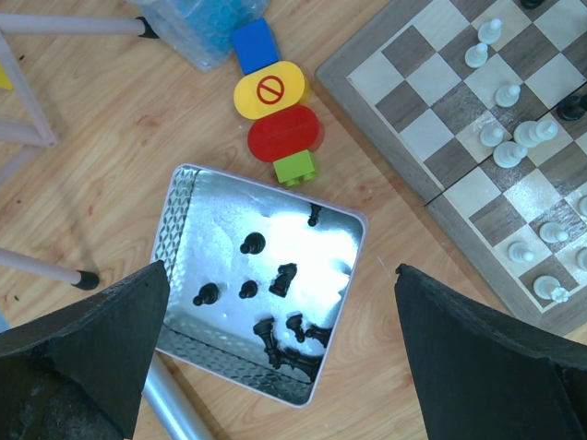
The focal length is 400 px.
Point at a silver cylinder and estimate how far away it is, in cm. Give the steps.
Pixel: (175, 412)
Opposite edges: (157, 417), (185, 398)
Apparent size = sqrt((185 - 157)**2 + (417 - 398)**2) = 34 px
Actual size ~ 3.1 cm
Distance from the camera = focal length * actual size / apparent size = 400 * 3.1 / 34 = 36.5 cm
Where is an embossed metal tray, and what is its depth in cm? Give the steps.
Pixel: (221, 207)
Opposite edges: (218, 374), (274, 187)
Apparent size = sqrt((274 - 218)**2 + (374 - 187)**2) = 195 px
Actual size ~ 17.6 cm
Distance from the camera = focal length * actual size / apparent size = 400 * 17.6 / 195 = 36.1 cm
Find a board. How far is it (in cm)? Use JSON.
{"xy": [399, 78], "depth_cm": 31.6}
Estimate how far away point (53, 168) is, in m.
0.430
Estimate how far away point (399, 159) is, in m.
0.321
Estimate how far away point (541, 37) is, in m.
0.290
